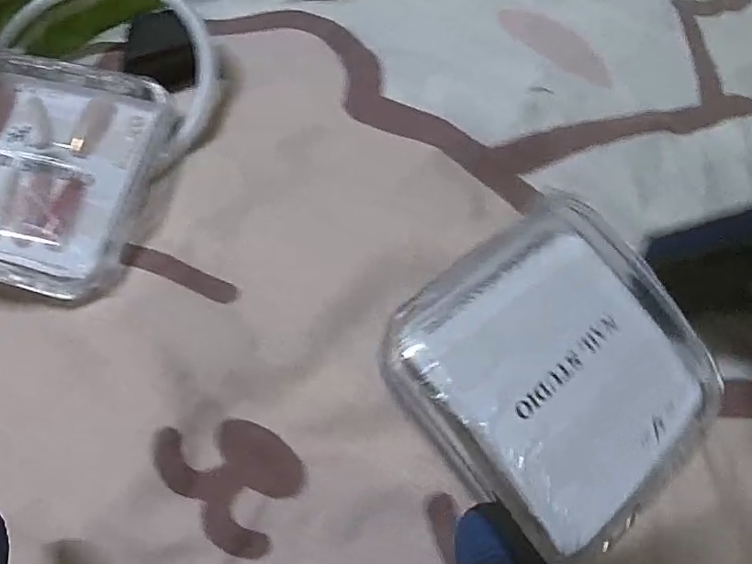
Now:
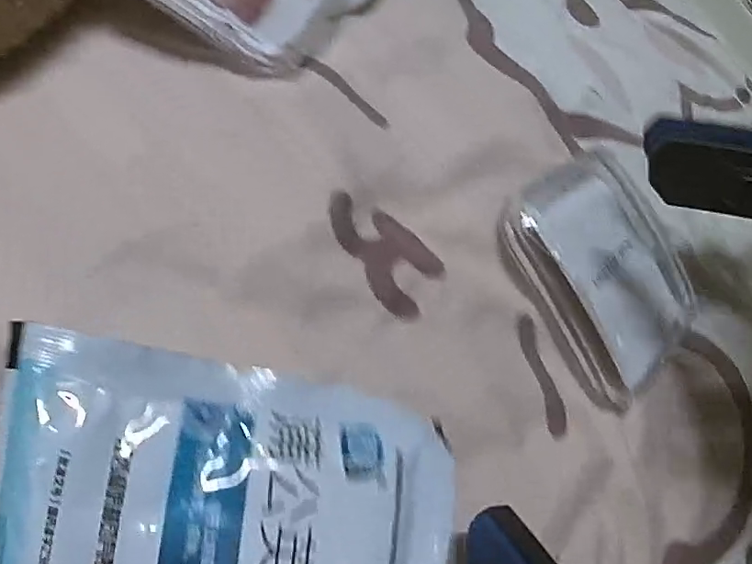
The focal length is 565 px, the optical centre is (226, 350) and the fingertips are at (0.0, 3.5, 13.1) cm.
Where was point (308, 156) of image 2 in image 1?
[130, 393]
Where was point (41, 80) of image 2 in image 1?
out of view
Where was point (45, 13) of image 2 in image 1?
out of view
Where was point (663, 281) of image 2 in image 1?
[670, 354]
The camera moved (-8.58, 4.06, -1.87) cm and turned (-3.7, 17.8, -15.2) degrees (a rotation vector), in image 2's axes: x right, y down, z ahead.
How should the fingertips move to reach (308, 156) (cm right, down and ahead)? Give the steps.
Same point in image 1: (130, 393)
Lens distortion: small
Corrected for the turn = (130, 393) rotated by (3.7, -17.8, 15.2) degrees = (-69, 305)
Shift in x = -69 - 308 = -377 px
Pixels from centre = -69 - 226 = -295 px
Depth = (focal length * move right - pixels from centre * move ahead) / shift = (565 * (-8.58) - (-295) * (-1.87)) / (-377) = (-4847.7 - 551.65) / (-377) = -5399.35 / (-377) = 14.3 cm
Right of the camera ~ 2.2 cm
Down from the camera ~ -5.2 cm
Offset = (right, down, depth) - fingertips = (2.2, -5.2, 14.3) - (0.0, 3.5, 13.1) = (2.2, -8.7, 1.2) cm
If I closed now, would that point be between the fingertips? no
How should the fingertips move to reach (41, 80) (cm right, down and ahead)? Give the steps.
Same point in image 1: out of view, so can't triangulate
Depth by eye ~ 13.8 cm
Right of the camera ~ -5.1 cm
Down from the camera ~ -7.5 cm
Offset = (right, down, depth) - fingertips = (-5.1, -7.5, 13.8) - (0.0, 3.5, 13.1) = (-5.1, -11.0, 0.7) cm
If I closed now, would that point be between the fingertips? no
